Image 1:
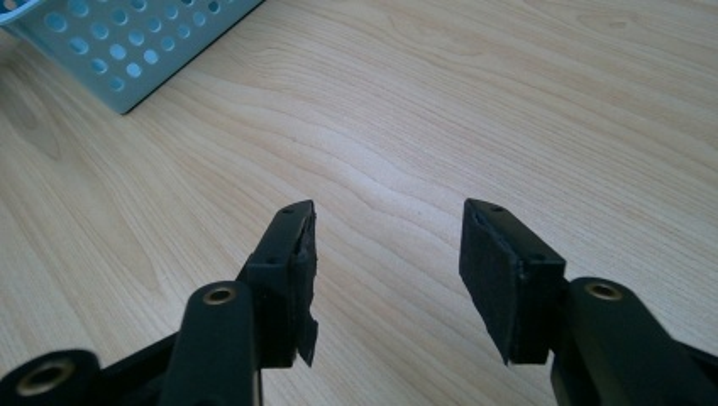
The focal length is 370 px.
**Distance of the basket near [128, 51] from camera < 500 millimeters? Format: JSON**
{"value": true}

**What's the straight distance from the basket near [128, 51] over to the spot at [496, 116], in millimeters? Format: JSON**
{"value_mm": 239}

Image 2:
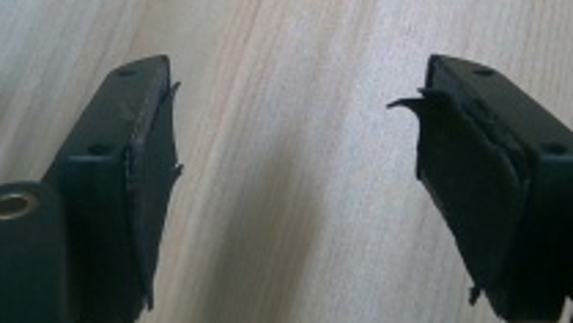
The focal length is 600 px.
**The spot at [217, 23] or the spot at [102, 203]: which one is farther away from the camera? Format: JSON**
{"value": "spot at [217, 23]"}

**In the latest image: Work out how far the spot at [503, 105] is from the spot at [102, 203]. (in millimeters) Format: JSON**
{"value_mm": 57}

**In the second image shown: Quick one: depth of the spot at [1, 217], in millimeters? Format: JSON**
{"value_mm": 70}

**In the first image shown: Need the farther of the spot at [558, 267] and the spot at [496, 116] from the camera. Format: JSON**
{"value": "spot at [496, 116]"}

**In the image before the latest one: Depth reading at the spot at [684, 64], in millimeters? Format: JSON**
{"value_mm": 206}

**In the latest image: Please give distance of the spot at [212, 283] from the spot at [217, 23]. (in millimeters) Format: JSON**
{"value_mm": 60}

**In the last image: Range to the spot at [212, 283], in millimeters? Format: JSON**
{"value_mm": 133}

